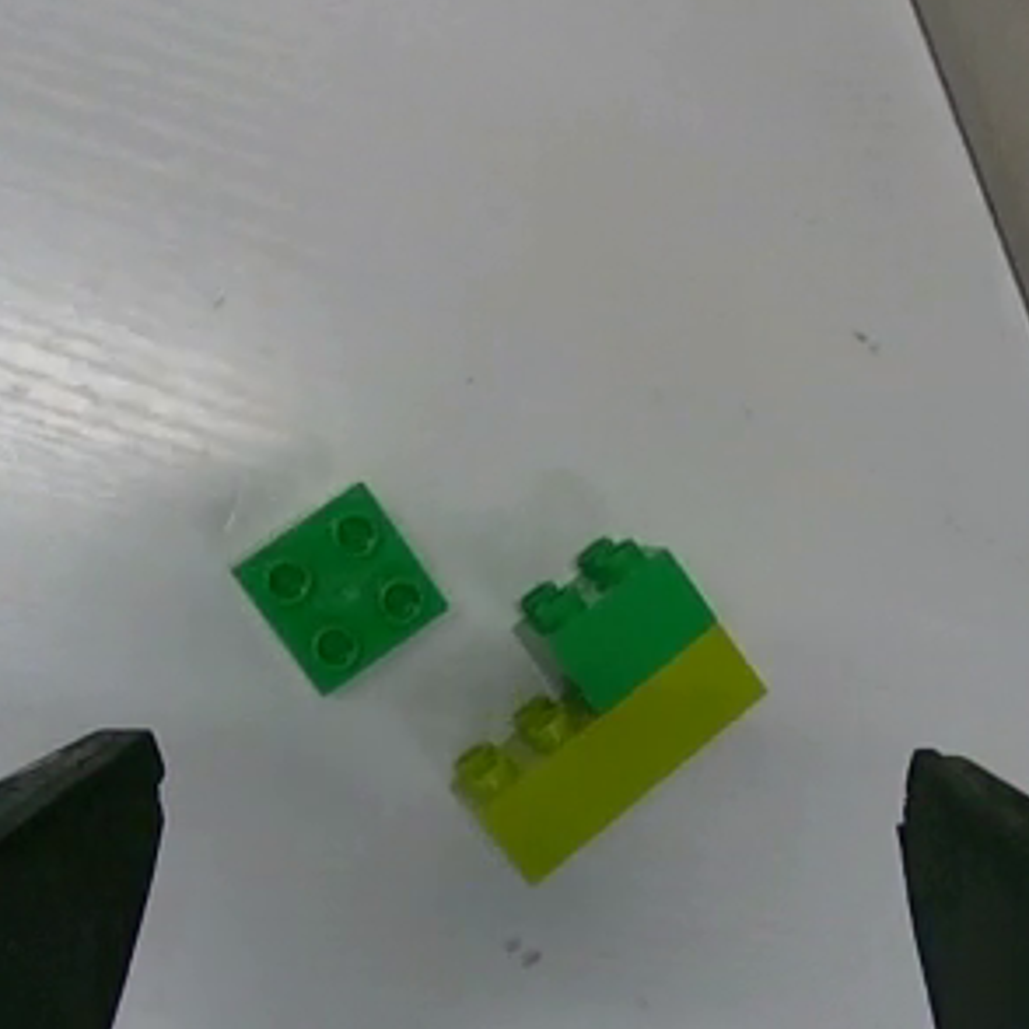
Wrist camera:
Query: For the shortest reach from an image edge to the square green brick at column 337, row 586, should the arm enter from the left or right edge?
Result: Left.
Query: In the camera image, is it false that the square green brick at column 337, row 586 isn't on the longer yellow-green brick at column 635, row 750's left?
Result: Yes.
